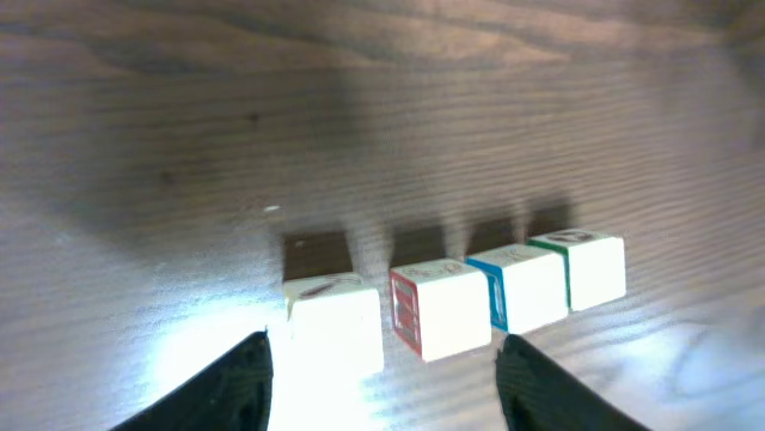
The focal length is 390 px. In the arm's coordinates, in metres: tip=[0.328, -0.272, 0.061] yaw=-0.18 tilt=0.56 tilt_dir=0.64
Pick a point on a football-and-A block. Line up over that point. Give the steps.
Football-and-A block: pixel (332, 303)
Going straight down, the gripper lands at: (337, 310)
Gap right in the image ≈ -0.002 m
Gap up in the image ≈ 0.003 m
Image right, in the arm's axes = (cos(yaw), sin(yaw)) = (cos(-0.18), sin(-0.18)) = (0.984, -0.179)
Image up, in the arm's axes = (-sin(yaw), cos(yaw)) = (0.179, 0.984)
Move = gap right × image right + gap up × image up = -0.002 × (0.984, -0.179) + 0.003 × (0.179, 0.984) = (-0.001, 0.003) m
New position = tip + move = (0.328, -0.272) + (-0.001, 0.003) = (0.327, -0.269) m
Distance to move = √((-0.001)² + 0.003²) = 0.003 m
Lined up before the move (within 0.02 m)? 0.003 < 0.02, so yes
